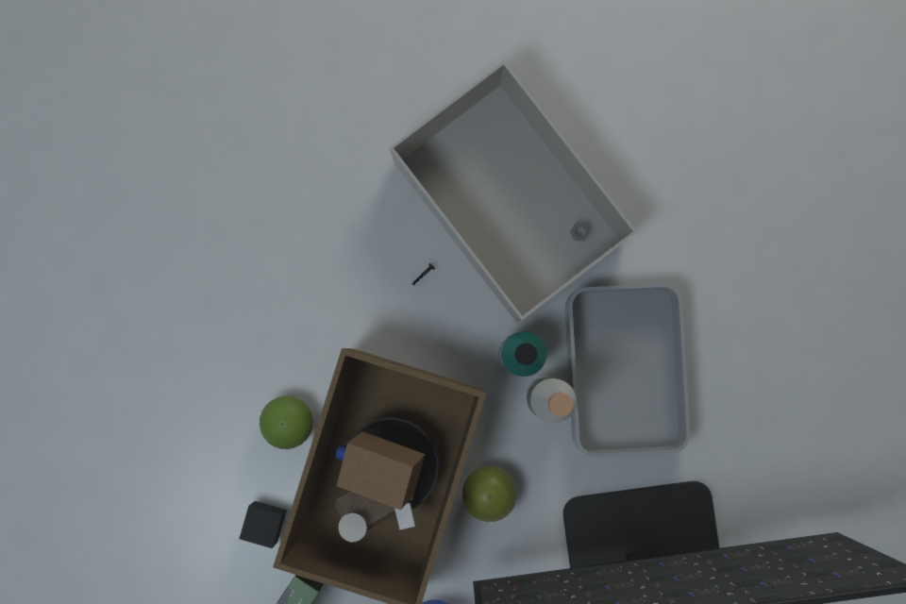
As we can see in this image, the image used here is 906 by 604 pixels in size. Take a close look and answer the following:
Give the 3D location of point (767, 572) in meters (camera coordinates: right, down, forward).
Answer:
(0.381, 0.327, 1.294)

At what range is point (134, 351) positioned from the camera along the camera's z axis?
158.1cm

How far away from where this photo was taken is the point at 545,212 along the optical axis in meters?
1.589

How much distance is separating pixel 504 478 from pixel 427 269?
1.065ft

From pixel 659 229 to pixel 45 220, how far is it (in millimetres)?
912

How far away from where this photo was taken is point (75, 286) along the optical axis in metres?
1.585

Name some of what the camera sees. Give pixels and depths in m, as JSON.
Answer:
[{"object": "block", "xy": [405, 516], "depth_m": 1.471}, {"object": "bottle", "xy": [523, 354], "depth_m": 1.446}]

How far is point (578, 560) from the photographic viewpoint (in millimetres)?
1558

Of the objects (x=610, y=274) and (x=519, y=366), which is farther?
(x=610, y=274)

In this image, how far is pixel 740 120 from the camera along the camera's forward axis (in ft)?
5.246

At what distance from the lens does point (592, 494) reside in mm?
1564

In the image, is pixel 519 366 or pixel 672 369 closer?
pixel 519 366

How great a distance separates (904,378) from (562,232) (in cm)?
54.9

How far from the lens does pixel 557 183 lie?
1.591m

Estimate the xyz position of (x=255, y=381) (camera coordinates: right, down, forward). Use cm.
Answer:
(-29.2, 11.8, 157.9)

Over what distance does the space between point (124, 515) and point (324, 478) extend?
0.298 meters

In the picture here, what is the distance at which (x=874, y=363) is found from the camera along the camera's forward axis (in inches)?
62.29
